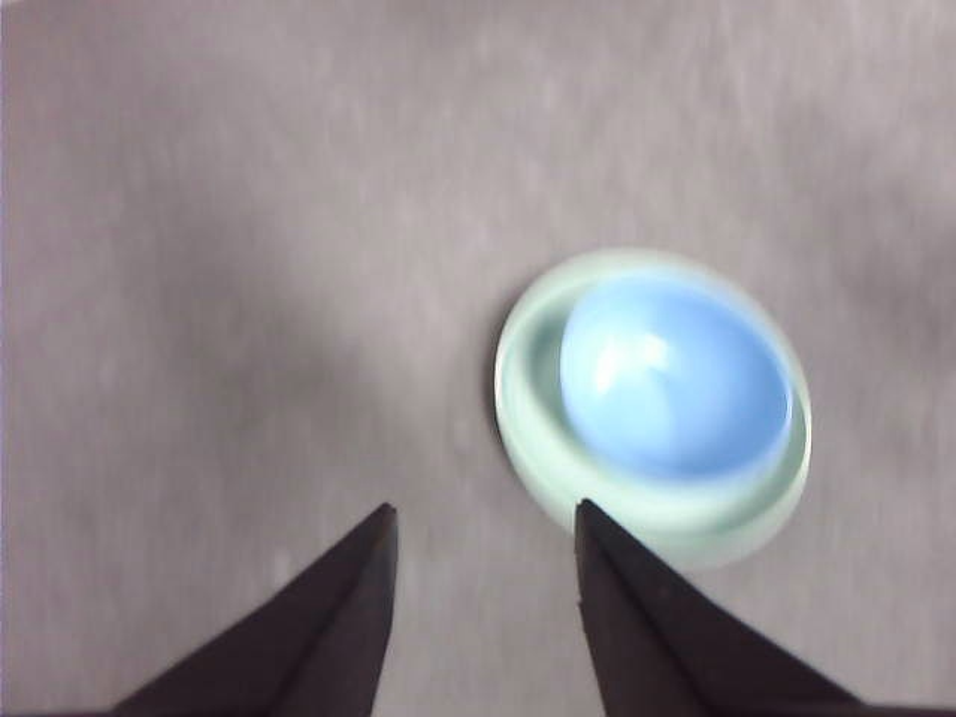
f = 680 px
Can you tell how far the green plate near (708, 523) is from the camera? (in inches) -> 16.4in
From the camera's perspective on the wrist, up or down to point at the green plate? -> down
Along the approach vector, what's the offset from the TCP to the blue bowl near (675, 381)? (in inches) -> 12.1in
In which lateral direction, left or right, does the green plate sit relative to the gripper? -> right
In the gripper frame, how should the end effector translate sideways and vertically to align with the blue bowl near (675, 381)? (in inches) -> right 4.8in / down 3.9in
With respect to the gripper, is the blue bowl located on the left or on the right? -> right
